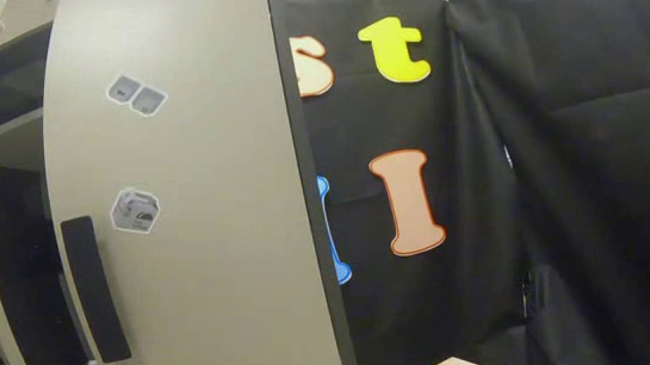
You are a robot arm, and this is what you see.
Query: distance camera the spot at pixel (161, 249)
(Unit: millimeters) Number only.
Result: 317
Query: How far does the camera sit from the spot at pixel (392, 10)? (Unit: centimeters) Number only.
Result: 111.5
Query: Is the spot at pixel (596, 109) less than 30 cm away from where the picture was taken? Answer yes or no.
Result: No.
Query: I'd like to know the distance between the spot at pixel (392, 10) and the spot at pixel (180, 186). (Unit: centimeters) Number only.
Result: 107.2
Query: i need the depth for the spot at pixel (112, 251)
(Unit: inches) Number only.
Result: 11.7
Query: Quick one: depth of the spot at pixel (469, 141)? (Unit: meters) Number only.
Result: 1.052
